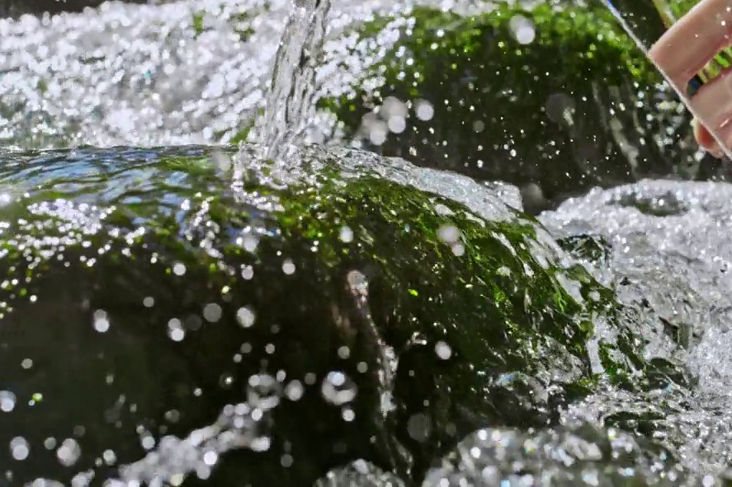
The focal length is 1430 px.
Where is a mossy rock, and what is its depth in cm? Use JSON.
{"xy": [523, 100], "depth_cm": 89.3}
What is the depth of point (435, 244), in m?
0.566
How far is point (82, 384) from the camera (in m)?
0.498
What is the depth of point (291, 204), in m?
0.551
